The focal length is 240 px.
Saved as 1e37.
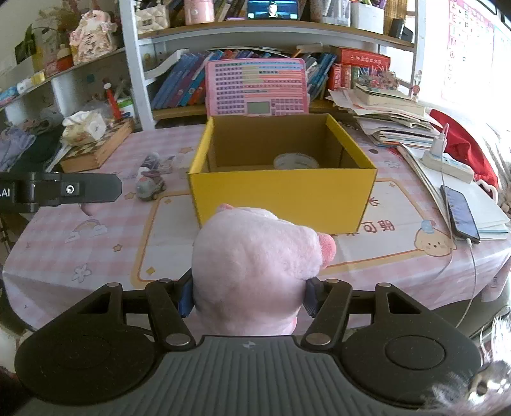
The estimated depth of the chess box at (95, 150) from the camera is five hundred twenty-eight millimetres.
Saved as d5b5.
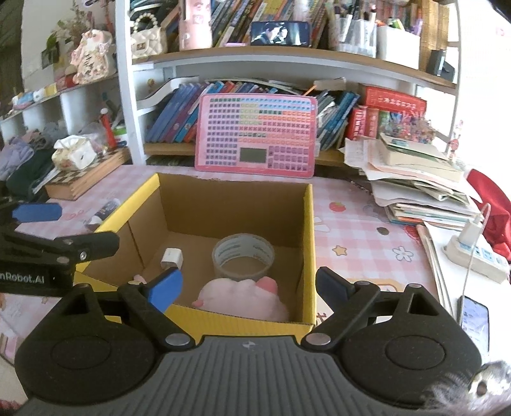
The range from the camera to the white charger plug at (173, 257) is three hundred twenty-three millimetres.
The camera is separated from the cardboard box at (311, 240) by two hundred seventeen millimetres.
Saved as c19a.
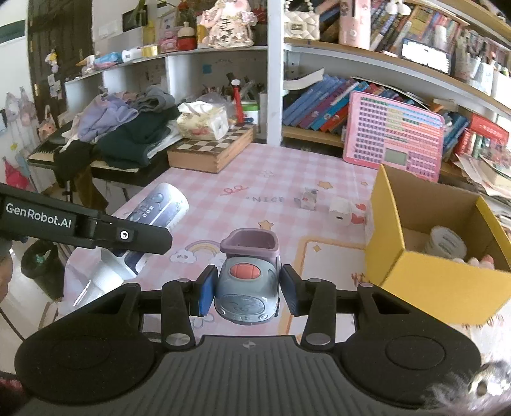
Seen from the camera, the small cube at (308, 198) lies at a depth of four hundred forty-three millimetres.
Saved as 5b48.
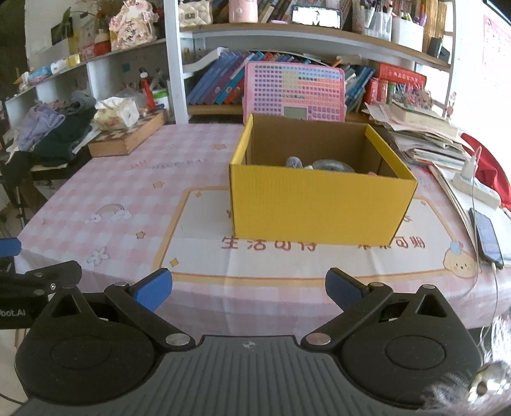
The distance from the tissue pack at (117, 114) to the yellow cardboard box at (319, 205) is five hundred ninety-nine millimetres.
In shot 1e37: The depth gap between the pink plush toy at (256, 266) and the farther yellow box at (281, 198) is two hundred two millimetres.
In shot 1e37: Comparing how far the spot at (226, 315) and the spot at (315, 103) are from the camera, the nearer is the spot at (226, 315).
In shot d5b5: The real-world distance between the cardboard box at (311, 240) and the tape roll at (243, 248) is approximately one hundred forty-seven millimetres.
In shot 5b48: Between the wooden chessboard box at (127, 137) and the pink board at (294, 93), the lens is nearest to the wooden chessboard box.
